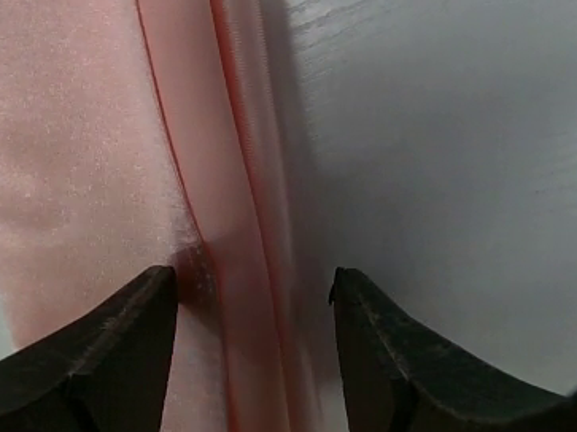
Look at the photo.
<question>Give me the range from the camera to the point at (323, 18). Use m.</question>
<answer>0.131 m</answer>
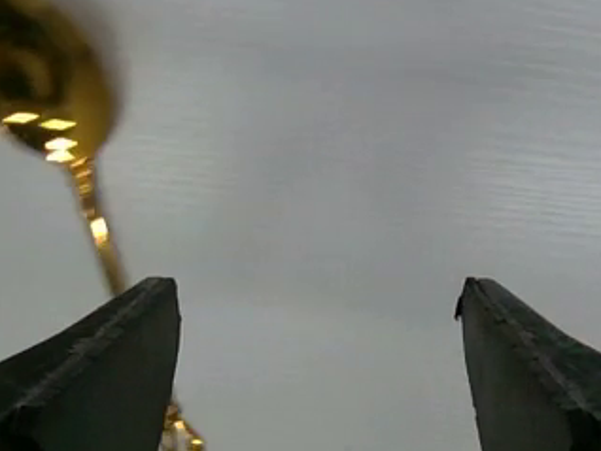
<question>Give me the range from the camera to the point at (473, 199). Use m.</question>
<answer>0.253 m</answer>
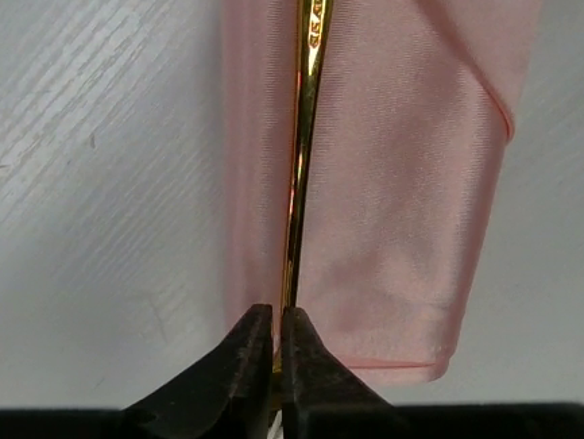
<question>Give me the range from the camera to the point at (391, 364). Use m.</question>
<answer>0.208 m</answer>
